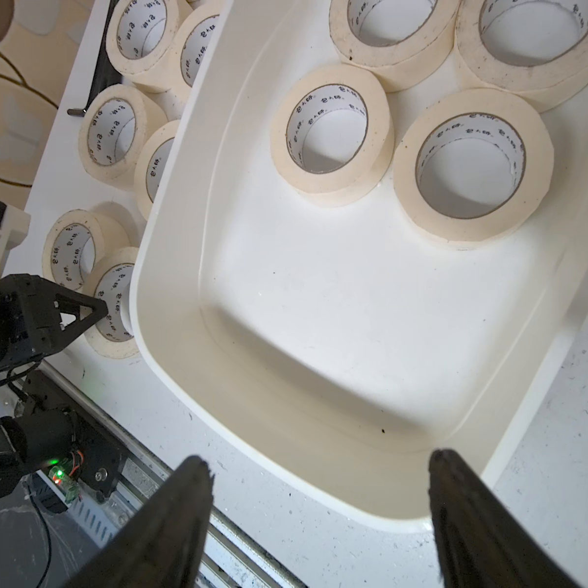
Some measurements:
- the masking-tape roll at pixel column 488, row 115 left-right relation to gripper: right
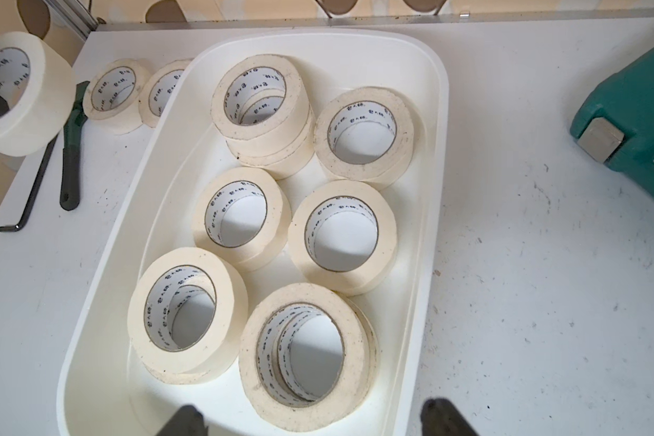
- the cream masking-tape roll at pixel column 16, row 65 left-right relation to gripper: left
